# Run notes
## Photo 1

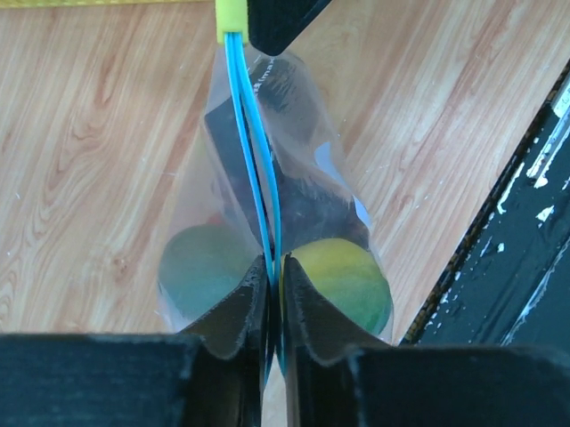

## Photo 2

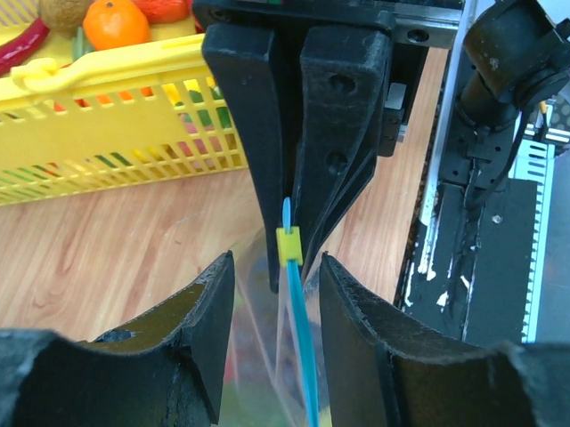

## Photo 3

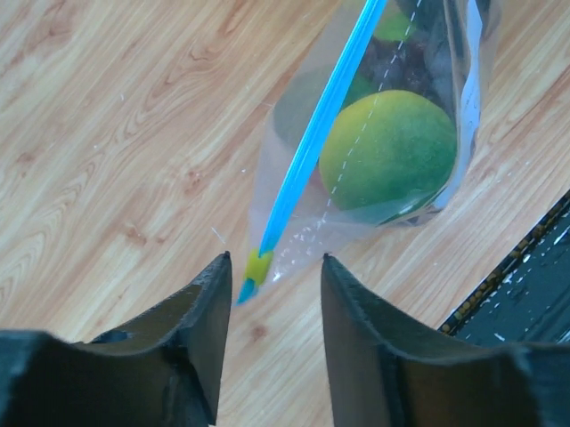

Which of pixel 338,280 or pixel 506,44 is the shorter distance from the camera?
pixel 338,280

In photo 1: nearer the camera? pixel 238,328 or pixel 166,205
pixel 238,328

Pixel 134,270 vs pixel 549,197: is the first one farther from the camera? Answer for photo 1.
yes

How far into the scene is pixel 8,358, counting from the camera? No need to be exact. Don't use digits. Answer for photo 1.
thirty-two millimetres

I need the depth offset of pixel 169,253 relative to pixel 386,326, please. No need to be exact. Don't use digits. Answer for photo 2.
three hundred forty-three millimetres

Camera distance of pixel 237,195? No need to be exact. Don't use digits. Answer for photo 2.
four hundred forty-one millimetres

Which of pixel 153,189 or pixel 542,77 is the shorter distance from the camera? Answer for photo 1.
pixel 542,77

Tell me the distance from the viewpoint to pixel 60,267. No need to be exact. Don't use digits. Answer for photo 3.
four hundred thirty-two millimetres

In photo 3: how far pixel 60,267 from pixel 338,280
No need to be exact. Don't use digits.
four hundred nineteen millimetres

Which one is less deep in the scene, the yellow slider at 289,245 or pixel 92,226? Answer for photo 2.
the yellow slider at 289,245

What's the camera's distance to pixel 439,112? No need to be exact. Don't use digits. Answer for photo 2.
four hundred fifty-eight millimetres

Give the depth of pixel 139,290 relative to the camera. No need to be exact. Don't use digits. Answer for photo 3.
four hundred seven millimetres

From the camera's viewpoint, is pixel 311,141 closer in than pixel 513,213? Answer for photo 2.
yes

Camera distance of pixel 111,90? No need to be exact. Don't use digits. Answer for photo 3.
four hundred forty-two millimetres

